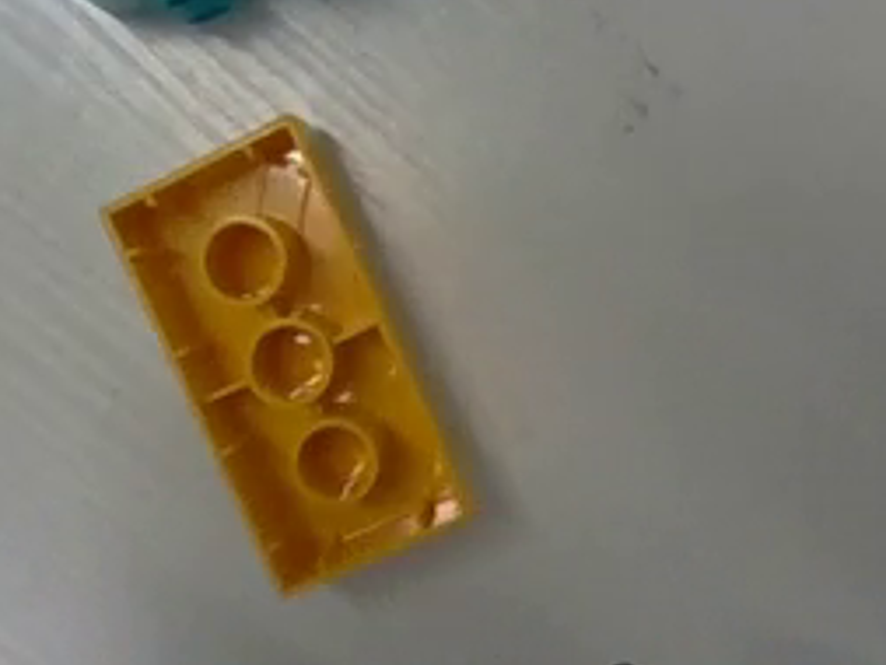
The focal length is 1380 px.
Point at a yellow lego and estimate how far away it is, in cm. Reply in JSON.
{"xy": [246, 257], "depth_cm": 20.0}
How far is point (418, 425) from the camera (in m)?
0.200
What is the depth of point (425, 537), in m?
0.201
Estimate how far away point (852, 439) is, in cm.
20.9
